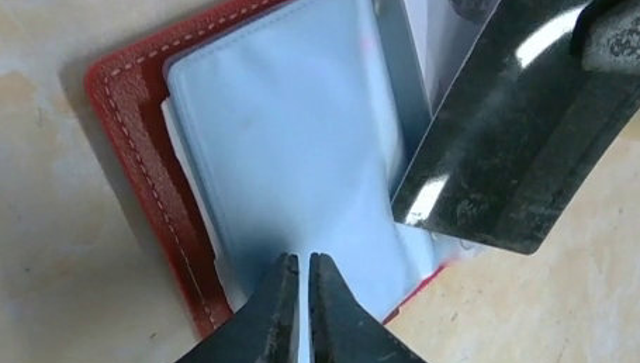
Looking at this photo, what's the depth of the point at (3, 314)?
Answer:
11.7cm
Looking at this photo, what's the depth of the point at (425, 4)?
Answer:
15.7cm
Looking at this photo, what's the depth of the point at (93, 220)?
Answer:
12.6cm
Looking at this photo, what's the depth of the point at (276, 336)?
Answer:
9.2cm
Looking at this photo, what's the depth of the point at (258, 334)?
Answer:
9.3cm
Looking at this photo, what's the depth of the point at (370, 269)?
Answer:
17.1cm
